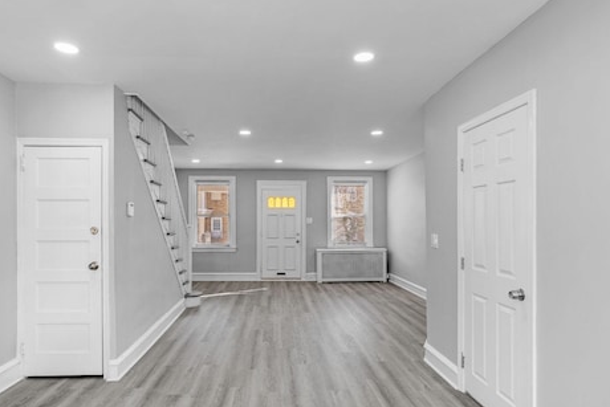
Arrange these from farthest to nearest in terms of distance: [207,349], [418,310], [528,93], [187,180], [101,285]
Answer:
[187,180], [418,310], [207,349], [101,285], [528,93]

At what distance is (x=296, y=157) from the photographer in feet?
22.2

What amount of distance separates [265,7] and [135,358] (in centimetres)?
318

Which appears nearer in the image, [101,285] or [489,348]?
[489,348]

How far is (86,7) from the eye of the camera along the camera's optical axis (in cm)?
206

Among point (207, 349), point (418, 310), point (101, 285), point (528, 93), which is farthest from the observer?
point (418, 310)

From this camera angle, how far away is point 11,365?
2791 mm

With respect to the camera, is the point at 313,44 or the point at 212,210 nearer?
the point at 313,44

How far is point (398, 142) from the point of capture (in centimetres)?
571

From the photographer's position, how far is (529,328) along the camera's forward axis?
2170mm

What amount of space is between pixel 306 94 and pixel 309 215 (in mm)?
5071

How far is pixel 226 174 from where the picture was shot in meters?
8.23

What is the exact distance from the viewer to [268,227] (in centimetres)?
829

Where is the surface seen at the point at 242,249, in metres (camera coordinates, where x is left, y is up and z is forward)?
(1.46, -1.08, 8.25)

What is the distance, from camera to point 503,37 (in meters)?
2.54

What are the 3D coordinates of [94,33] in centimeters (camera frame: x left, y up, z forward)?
(136, 109, 234)

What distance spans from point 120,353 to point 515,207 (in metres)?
3.29

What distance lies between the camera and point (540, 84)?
219 cm

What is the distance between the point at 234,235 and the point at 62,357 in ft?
17.5

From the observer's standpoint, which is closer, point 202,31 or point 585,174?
point 585,174

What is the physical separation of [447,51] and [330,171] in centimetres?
587

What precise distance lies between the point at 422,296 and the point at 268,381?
169 inches

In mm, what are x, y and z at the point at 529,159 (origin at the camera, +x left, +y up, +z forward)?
(-1293, 245, 2232)
